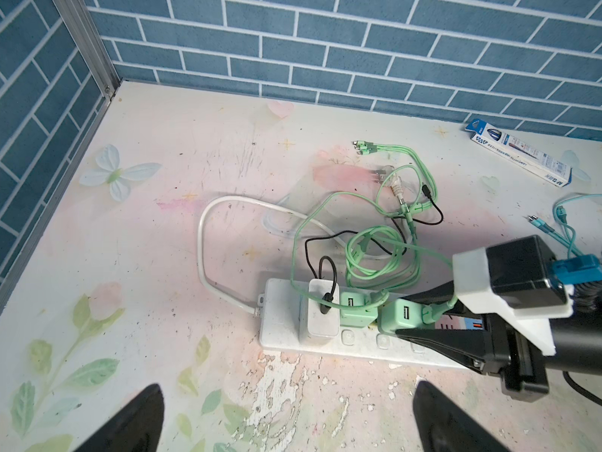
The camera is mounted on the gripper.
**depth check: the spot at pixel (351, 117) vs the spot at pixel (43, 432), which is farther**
The spot at pixel (351, 117).

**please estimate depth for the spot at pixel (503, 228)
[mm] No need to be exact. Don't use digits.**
Four hundred fifty-four millimetres.

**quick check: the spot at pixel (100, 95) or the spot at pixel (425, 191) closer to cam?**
The spot at pixel (425, 191).

